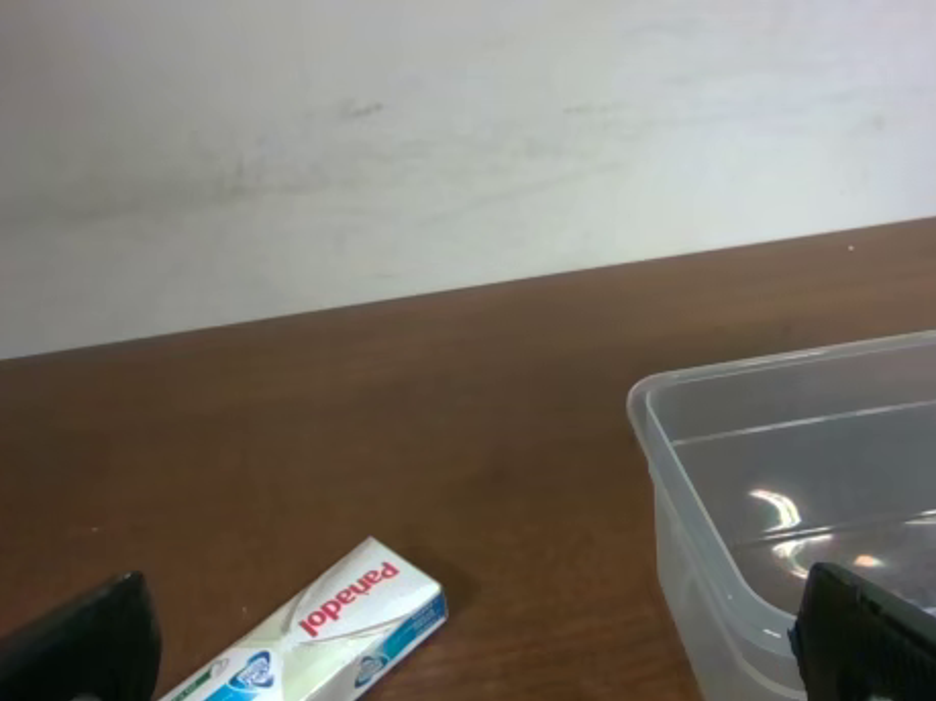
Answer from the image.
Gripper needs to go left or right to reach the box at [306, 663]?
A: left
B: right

A

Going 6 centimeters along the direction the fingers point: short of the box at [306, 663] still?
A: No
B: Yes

B

